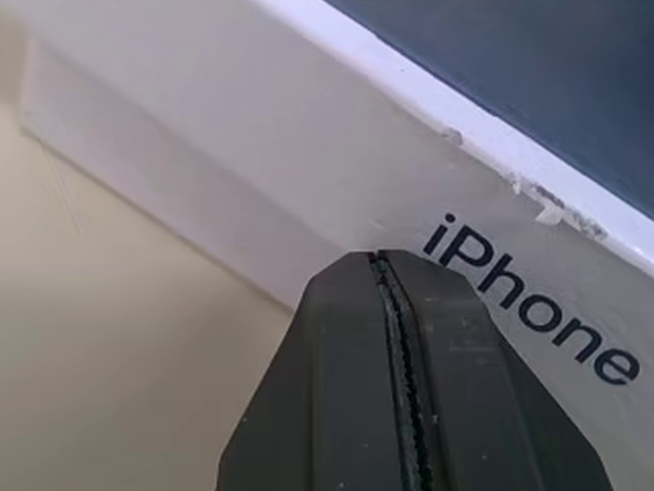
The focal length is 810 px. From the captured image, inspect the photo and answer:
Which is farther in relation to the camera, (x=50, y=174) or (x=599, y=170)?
(x=50, y=174)

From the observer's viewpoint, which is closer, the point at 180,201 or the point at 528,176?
the point at 528,176

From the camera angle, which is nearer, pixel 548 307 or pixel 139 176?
pixel 548 307

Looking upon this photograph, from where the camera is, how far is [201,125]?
0.112 meters

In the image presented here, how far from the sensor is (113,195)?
0.140m

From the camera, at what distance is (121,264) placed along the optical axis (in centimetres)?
13.5

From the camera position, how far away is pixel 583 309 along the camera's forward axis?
93 mm

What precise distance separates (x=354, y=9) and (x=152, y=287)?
5.9cm

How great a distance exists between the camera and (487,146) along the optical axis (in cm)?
9.0

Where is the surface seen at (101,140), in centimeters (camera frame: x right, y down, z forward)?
(-3.7, -1.8, 13.2)

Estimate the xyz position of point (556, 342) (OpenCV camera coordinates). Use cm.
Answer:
(2.7, 1.2, 9.8)

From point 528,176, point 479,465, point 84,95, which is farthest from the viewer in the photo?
point 84,95

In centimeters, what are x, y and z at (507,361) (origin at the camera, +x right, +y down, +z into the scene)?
(1.6, 1.0, 7.2)

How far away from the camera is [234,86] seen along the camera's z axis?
104mm

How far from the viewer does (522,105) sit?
10.0 cm

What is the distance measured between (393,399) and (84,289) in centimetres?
7.7

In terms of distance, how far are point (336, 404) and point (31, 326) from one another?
73mm

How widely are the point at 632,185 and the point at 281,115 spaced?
0.143 ft

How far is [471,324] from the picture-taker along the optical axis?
0.244 feet

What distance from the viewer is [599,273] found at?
0.293 ft

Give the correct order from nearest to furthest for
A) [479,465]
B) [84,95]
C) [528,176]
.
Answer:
[479,465] → [528,176] → [84,95]
